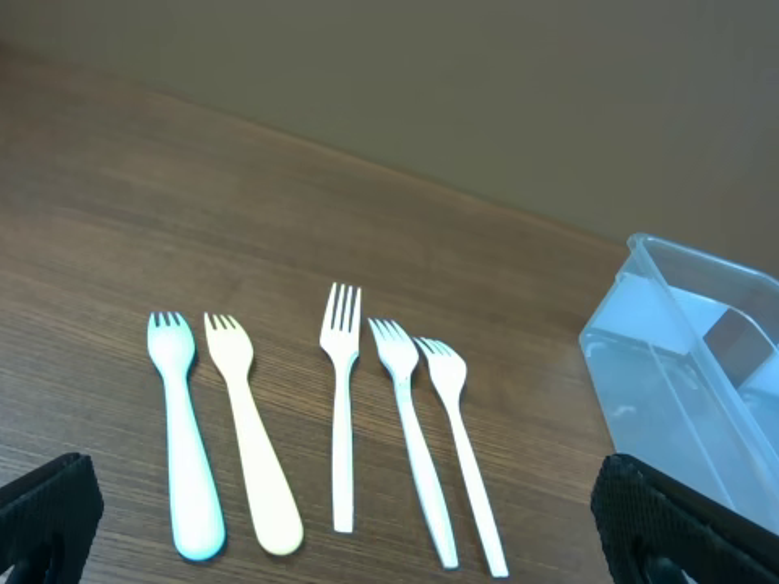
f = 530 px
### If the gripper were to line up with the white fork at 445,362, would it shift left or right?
right

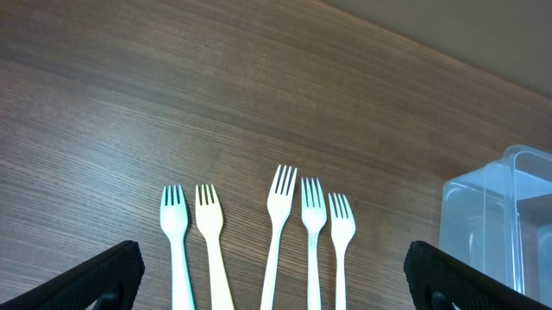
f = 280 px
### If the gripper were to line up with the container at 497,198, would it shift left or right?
right

